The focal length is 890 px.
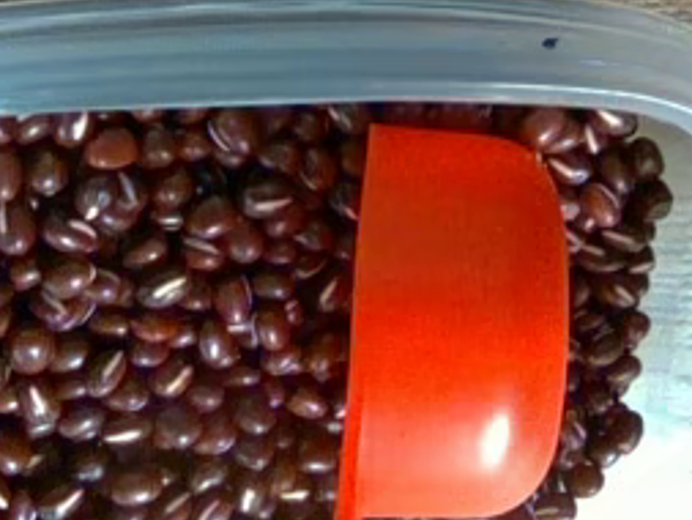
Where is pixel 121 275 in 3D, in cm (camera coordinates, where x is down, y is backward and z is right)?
(0.2, -12.8, -3.2)

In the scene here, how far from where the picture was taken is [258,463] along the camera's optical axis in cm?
14.3

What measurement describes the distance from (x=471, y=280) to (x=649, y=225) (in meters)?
0.039

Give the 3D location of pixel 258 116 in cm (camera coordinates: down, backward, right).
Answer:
(-2.0, -12.4, -1.2)

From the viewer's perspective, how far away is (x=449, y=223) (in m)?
0.115

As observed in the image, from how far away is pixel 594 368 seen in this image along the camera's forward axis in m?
0.145

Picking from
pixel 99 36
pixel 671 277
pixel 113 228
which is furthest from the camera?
pixel 671 277

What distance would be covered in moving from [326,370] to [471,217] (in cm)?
3.7

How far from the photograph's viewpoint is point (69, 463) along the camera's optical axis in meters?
0.138

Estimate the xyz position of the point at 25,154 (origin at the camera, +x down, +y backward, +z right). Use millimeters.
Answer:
(-14, -119, -43)

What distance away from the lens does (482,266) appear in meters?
0.114

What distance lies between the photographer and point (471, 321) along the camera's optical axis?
0.369 feet

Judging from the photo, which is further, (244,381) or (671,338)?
(671,338)

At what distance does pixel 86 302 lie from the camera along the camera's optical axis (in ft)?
0.416

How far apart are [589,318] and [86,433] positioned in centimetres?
7.9

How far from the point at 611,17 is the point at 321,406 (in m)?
0.075

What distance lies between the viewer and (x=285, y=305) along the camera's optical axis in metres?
0.134

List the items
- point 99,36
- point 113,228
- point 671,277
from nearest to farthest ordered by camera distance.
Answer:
point 99,36, point 113,228, point 671,277

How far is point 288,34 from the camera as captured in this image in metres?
0.095

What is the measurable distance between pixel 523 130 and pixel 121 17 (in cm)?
5.7

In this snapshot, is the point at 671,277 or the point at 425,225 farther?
the point at 671,277

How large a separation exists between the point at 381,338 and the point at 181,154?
39 millimetres
